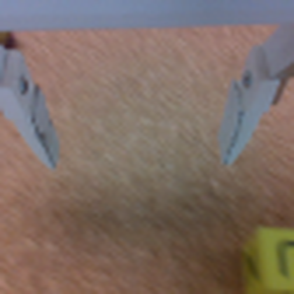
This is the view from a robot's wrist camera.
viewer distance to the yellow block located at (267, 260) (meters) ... 0.203
